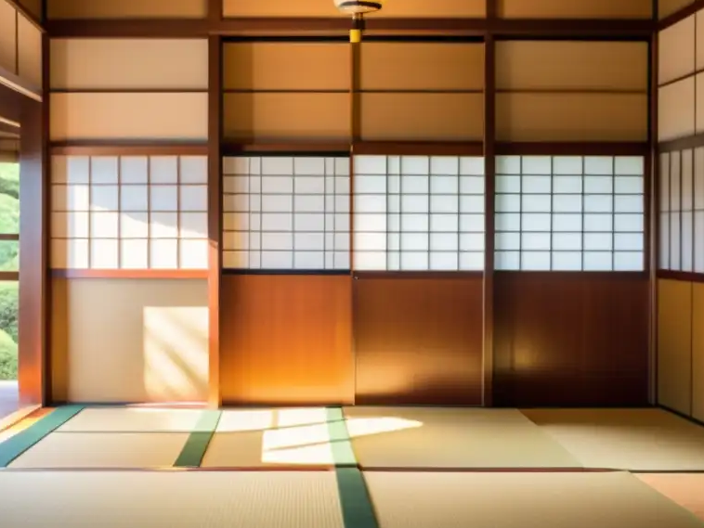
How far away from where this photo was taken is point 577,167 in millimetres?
6576

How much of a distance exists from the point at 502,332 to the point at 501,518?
284 centimetres

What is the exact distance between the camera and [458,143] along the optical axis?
255 inches

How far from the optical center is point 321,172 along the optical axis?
6516 millimetres

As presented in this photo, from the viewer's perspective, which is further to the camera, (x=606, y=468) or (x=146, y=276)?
(x=146, y=276)

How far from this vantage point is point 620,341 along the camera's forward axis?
6.58 m

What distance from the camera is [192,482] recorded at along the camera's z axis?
4.26m

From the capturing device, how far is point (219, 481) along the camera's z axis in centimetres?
428

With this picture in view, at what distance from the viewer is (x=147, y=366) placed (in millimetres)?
6430

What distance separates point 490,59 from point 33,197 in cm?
336

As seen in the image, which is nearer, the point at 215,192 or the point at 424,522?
the point at 424,522

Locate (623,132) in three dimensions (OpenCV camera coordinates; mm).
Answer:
(1961, -953, 6580)

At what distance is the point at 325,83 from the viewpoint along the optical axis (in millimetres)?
6446

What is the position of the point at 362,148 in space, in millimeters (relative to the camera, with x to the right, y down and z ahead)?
(76, -829, 6449)

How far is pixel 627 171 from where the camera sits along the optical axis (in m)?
6.60

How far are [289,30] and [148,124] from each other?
121 centimetres

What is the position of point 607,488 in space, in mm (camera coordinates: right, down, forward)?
(1196, 1051, 4270)

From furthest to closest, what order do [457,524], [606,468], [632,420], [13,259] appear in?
[13,259], [632,420], [606,468], [457,524]

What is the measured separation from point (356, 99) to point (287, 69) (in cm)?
54

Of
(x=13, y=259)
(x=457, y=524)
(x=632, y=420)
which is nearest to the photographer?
(x=457, y=524)

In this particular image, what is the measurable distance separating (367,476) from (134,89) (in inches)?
135

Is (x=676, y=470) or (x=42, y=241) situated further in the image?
(x=42, y=241)

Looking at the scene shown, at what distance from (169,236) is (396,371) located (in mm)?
1894
